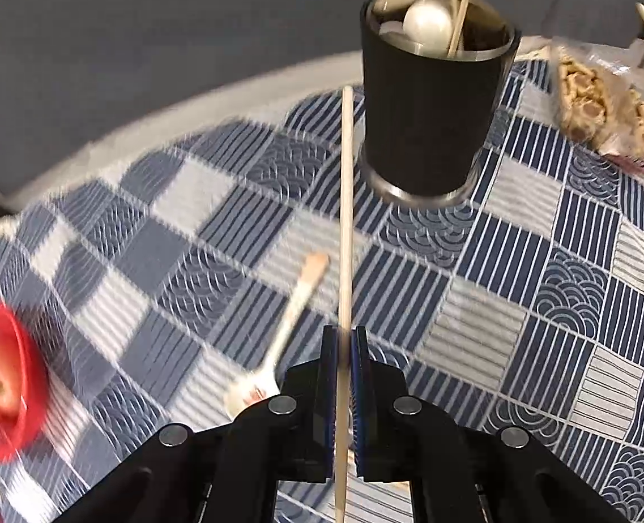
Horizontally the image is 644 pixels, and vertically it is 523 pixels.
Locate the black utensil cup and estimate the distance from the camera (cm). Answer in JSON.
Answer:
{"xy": [431, 110], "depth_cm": 19.9}

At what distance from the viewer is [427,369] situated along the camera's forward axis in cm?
25.3

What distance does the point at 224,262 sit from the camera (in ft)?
1.014

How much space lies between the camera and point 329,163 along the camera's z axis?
1.092 ft

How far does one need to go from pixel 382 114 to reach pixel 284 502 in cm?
30.4

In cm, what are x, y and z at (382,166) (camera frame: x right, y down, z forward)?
(5.1, -8.1, 28.6)

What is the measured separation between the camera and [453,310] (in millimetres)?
266

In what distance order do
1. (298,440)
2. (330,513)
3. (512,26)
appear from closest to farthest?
(298,440), (512,26), (330,513)

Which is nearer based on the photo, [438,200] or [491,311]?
[491,311]

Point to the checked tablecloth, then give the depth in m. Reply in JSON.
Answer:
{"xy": [540, 291], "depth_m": 0.259}

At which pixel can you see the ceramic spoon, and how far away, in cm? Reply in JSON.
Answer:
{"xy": [280, 336], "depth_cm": 26.7}

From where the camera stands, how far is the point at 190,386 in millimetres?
271

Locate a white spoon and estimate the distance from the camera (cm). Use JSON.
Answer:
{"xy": [427, 25], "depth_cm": 20.6}

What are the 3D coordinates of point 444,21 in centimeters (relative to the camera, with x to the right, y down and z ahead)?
(9.0, -17.9, 20.3)

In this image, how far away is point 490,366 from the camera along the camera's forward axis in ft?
0.804

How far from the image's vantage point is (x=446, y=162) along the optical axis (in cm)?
24.8

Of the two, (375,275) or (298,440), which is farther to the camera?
(375,275)

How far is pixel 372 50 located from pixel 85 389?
389mm

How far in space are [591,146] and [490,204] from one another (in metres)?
0.173

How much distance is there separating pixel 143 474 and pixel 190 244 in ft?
0.945

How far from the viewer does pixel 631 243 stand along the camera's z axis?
0.255 meters
